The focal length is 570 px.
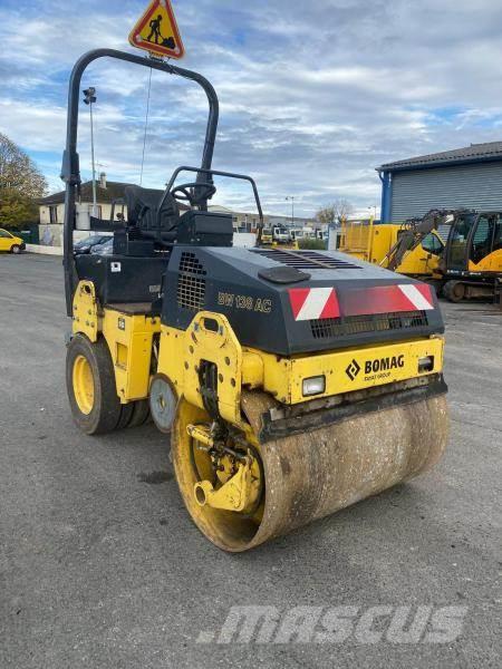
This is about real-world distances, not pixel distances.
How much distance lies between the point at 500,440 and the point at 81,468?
10.8 ft

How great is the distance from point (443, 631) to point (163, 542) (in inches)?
58.0

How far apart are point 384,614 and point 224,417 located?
45.4 inches

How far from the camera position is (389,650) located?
2338 mm

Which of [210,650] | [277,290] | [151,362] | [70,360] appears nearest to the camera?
[210,650]

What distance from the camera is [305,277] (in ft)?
9.53

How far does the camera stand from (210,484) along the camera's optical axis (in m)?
3.07

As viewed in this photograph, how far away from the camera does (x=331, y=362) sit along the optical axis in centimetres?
284

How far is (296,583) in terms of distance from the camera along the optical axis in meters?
2.76

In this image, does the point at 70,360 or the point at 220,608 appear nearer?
the point at 220,608

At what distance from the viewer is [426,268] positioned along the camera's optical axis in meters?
15.9

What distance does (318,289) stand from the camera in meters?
2.89

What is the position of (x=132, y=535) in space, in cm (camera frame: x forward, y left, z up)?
(317, 66, -113)

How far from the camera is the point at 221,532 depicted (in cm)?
307

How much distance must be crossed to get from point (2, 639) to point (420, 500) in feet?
8.08

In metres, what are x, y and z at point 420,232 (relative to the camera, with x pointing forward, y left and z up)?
(15.23, -4.54, 2.74)

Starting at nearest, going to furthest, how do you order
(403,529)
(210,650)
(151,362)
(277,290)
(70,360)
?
(210,650), (277,290), (403,529), (151,362), (70,360)

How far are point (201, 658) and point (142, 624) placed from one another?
33 centimetres

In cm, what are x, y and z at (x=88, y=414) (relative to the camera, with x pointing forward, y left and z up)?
(466, 133, -65)

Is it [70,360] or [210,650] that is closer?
[210,650]

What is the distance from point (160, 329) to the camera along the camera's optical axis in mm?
3980

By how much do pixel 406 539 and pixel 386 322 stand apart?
1.21m
